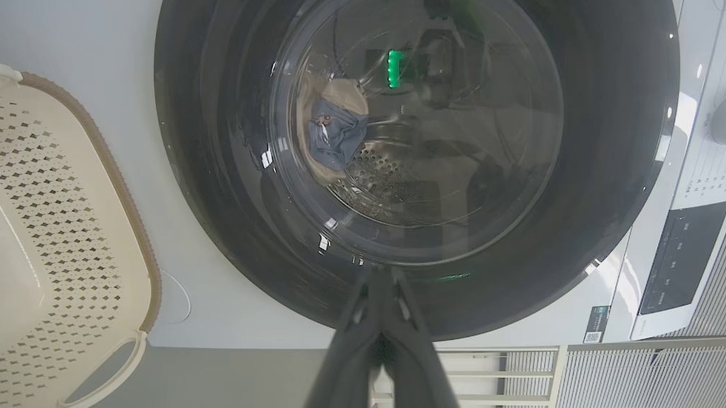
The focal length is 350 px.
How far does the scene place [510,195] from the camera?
1.226 feet

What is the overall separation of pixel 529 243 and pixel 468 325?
0.409 ft

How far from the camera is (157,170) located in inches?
16.59

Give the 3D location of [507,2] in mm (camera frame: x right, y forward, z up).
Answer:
(130, 316, 181)

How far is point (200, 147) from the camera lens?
14.42 inches

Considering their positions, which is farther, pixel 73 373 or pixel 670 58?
pixel 73 373

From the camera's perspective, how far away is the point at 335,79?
37.9cm

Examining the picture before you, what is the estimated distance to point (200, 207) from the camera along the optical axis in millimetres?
385

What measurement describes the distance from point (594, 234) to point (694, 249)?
0.570 feet

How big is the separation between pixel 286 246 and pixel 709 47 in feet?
1.551

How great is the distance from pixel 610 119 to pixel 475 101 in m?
0.127

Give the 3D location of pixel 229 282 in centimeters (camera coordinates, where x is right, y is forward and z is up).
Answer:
(-17.6, 46.9, -10.5)

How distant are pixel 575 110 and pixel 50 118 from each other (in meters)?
0.515

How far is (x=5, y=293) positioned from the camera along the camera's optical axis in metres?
0.408

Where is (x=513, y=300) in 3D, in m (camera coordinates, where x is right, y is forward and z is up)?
(0.176, 0.386, -0.114)

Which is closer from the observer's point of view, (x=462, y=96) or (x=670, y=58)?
(x=670, y=58)

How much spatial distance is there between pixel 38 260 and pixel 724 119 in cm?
78.2

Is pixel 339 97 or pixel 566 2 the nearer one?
pixel 566 2

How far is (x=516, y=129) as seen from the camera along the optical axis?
35.4 cm

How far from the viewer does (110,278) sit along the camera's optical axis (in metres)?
0.435

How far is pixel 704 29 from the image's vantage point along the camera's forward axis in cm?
30.1
